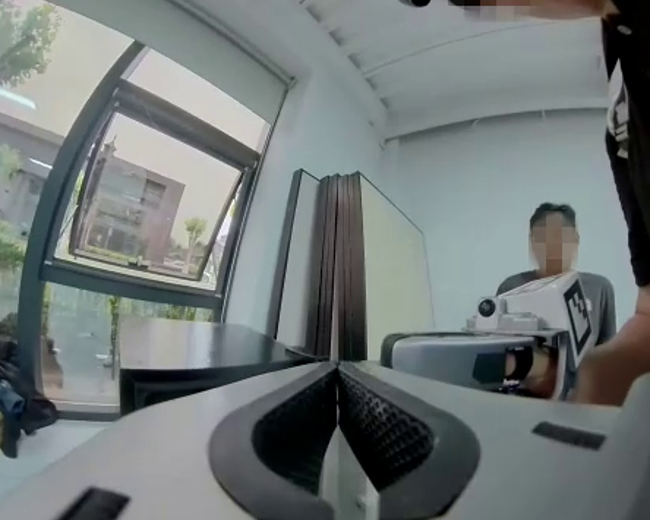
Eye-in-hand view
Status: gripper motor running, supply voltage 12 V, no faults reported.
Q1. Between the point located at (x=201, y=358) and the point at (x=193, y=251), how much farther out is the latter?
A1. Approximately 2.9 feet

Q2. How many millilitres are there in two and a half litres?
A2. 2,500 millilitres

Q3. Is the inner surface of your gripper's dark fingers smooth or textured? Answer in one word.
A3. Textured

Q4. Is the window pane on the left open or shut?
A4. The window pane is tilted open.

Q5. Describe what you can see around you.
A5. You are in a bright room with pale walls and large windows looking out on a building and some greenery. Tall panels lean together near the wall beside a dark table. On the right, a person sits behind a white and grey device, and part of another person is visible at the edge.

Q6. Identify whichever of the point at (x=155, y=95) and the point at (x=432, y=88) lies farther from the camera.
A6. The point at (x=432, y=88)

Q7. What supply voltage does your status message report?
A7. 12 V

